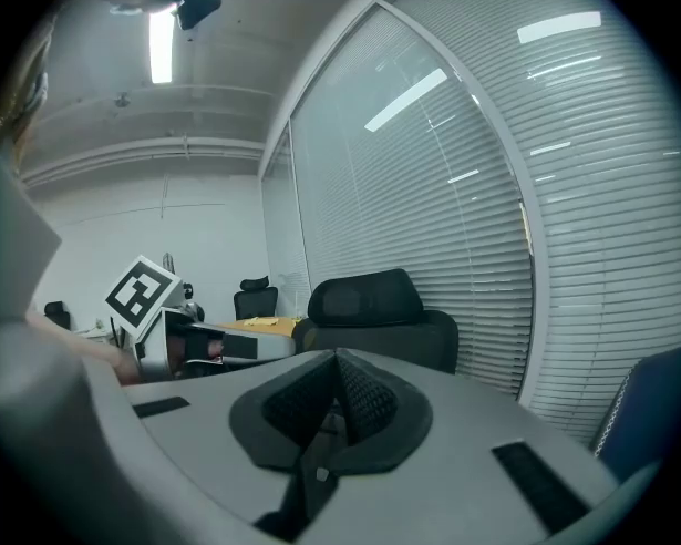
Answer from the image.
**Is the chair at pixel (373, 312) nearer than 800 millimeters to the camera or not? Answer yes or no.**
yes

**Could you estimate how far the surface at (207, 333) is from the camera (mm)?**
The surface at (207, 333) appears at a camera distance of 120 millimeters.

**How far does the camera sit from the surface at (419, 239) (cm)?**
The range from the camera to the surface at (419, 239) is 49 centimeters.

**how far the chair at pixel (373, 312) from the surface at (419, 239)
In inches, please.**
The distance of the chair at pixel (373, 312) from the surface at (419, 239) is about 11 inches.

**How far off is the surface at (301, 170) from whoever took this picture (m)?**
In camera coordinates, the surface at (301, 170) has a depth of 1.00 meters.

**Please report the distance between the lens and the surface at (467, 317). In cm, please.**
In camera coordinates, the surface at (467, 317) has a depth of 40 centimeters.

